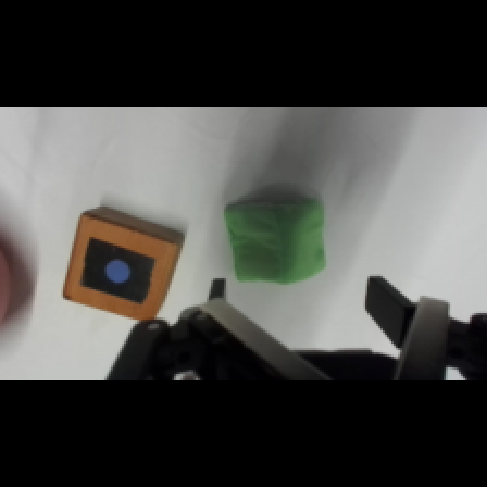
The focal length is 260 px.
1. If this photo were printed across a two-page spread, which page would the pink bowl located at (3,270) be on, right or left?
Left.
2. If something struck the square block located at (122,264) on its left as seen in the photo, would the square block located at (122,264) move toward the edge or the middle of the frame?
The middle.
